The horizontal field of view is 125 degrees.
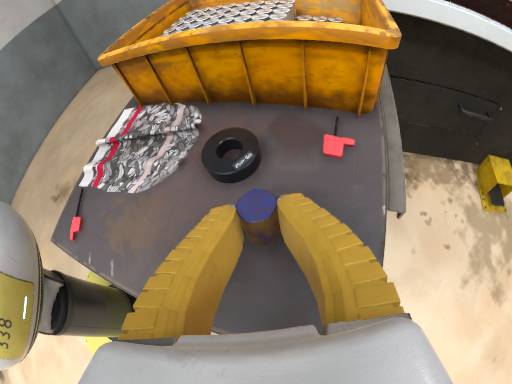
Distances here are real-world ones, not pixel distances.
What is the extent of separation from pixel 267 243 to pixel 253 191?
0.134ft

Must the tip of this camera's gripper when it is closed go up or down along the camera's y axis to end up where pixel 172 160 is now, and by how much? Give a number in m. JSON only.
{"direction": "up", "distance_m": 0.058}

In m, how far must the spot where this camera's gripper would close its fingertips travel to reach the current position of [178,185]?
0.131

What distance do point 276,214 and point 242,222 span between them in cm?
2.4

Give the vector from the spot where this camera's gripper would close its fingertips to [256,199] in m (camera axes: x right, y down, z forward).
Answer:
(-0.002, -0.014, -0.006)

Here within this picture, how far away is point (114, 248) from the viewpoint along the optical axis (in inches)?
9.15

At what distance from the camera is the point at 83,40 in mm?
1881

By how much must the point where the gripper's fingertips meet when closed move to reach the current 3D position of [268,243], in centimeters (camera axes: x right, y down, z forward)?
(0.7, 1.9, 0.6)

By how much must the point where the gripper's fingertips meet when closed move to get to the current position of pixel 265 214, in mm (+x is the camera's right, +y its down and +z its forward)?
(4, -5, -15)

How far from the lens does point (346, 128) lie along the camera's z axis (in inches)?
10.07

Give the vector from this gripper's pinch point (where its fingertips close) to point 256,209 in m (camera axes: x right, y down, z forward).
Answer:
(-0.002, -0.008, -0.011)

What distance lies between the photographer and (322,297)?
74 mm

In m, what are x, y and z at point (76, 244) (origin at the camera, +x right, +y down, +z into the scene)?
(-0.242, 0.071, 0.245)

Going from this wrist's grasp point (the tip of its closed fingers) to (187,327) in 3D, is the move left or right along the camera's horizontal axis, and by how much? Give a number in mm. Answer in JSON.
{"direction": "left", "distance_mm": 26}

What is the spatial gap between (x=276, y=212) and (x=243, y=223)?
2.4cm

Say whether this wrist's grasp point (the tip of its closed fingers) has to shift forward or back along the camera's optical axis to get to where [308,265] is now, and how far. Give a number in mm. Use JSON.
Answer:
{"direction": "back", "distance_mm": 64}

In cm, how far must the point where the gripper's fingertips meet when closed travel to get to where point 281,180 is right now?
8.0

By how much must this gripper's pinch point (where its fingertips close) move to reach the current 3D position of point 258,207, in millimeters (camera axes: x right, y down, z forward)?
(-1, -9, -11)

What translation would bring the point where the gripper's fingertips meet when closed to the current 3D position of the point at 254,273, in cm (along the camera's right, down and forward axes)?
(-0.4, 5.2, 2.9)

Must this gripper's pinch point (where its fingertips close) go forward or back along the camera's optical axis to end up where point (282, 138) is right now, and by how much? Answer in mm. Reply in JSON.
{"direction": "forward", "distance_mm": 96}
